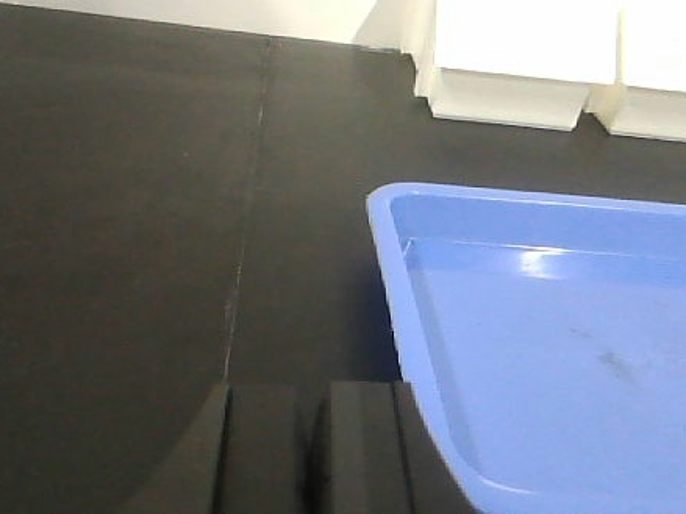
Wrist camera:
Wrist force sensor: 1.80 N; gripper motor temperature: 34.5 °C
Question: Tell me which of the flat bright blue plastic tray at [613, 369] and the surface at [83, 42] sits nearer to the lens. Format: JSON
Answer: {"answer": "flat bright blue plastic tray at [613, 369]"}

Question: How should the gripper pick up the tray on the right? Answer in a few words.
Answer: Grip it by its raised rim.

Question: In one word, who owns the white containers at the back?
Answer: Unknown

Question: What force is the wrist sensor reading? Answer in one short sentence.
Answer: The wrist force sensor reads 1.80 N.

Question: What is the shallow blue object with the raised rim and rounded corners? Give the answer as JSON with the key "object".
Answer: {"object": "tray"}

